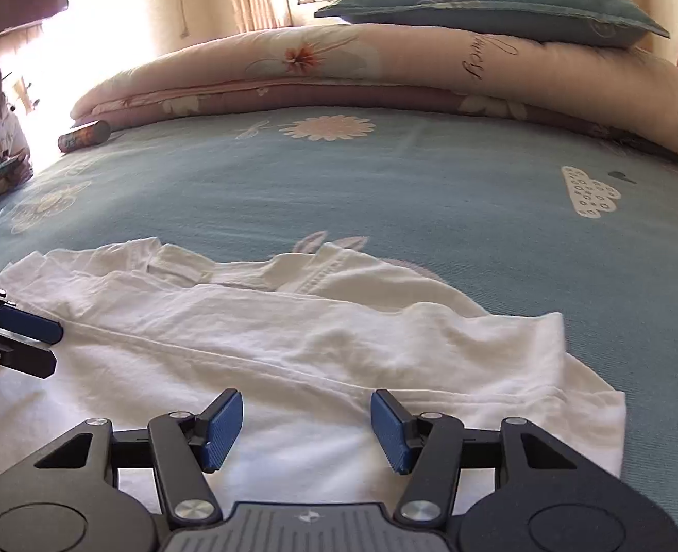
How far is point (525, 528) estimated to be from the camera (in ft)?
0.155

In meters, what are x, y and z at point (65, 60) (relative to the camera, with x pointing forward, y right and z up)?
(1.310, -1.305, 1.116)

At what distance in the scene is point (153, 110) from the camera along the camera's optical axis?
768 millimetres

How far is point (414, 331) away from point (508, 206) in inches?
8.73

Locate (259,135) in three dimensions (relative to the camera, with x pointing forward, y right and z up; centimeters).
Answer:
(52.9, -11.2, 20.7)

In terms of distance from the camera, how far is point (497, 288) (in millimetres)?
248

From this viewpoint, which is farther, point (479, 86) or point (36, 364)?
point (479, 86)

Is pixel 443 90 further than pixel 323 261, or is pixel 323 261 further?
pixel 443 90

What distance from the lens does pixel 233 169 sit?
42.1 cm

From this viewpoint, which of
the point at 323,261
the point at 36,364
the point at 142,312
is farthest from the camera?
the point at 323,261

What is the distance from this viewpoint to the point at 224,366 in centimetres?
16.3

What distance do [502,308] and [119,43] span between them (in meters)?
2.295

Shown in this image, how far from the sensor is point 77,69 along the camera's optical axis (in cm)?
139.7

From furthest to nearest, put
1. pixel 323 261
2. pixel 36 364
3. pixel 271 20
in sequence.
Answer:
pixel 271 20 > pixel 323 261 > pixel 36 364

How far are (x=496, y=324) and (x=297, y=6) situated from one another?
8.339 ft

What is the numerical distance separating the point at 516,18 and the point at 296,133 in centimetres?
49.2

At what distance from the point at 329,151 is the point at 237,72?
0.456m

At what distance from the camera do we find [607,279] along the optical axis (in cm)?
26.0

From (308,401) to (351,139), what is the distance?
434 millimetres

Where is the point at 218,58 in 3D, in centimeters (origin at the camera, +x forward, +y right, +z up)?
(73.3, -25.6, 49.4)

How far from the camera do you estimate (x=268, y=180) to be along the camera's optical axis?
391mm

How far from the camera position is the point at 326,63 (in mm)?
675

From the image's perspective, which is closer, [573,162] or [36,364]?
[36,364]
